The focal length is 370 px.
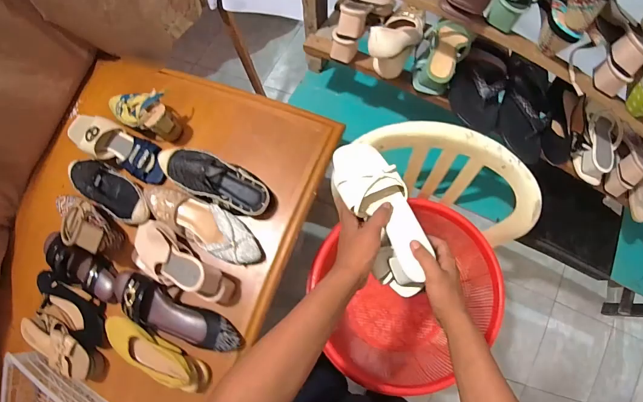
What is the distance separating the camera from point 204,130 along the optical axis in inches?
30.85

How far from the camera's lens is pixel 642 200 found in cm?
60.9

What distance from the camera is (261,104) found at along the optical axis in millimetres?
778

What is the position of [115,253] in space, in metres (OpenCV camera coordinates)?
(-0.461, 0.100, 0.730)

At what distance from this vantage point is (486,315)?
82.4 centimetres

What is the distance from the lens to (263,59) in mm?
1711

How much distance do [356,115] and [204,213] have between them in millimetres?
447

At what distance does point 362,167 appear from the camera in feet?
1.835

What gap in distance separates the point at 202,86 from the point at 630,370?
6.866 feet

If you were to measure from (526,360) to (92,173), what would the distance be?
1650 mm

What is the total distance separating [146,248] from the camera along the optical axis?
666mm

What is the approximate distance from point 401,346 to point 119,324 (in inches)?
28.07

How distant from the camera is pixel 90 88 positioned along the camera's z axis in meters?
0.861

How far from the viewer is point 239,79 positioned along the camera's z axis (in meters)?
1.649

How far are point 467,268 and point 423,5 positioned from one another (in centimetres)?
71.1

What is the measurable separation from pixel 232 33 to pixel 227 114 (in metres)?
0.465

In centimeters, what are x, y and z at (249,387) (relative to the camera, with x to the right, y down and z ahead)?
(-8.4, 19.9, 36.5)

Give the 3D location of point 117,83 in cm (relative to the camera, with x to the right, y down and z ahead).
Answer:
(-55.0, -32.2, 85.3)
